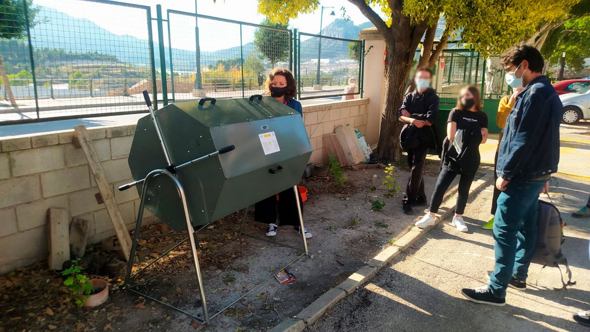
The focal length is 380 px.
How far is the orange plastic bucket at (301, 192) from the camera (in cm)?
498.4
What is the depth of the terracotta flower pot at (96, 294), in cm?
304.7
